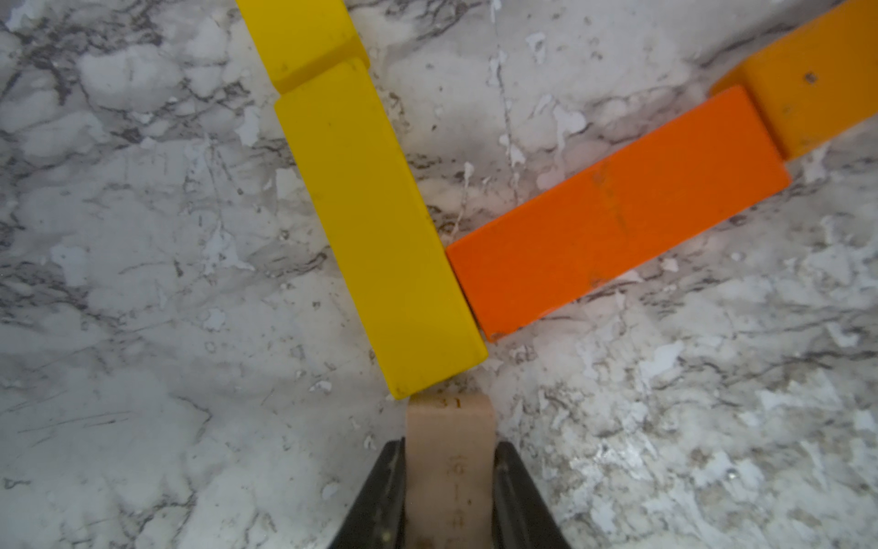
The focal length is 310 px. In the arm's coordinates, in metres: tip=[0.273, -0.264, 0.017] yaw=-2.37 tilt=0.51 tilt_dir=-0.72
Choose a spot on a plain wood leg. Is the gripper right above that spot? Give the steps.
Plain wood leg: pixel (449, 417)
Where the gripper would land: (443, 454)
Offset right in the image ≈ 0.002 m
Offset up in the image ≈ 0.013 m
Image right, in the arm's axes = (cos(yaw), sin(yaw)) = (cos(-2.37), sin(-2.37)) = (-0.717, -0.697)
Image up, in the arm's axes = (-sin(yaw), cos(yaw)) = (0.697, -0.717)
Move = offset right × image right + offset up × image up = 0.002 × (-0.717, -0.697) + 0.013 × (0.697, -0.717) = (0.008, -0.011) m
Goal = tip + move = (0.273, -0.264) + (0.008, -0.011) = (0.281, -0.275) m
Length of the move = √(0.008² + (-0.011)²) = 0.014 m
Lined up (within 0.02 m)? 0.014 < 0.02, so yes
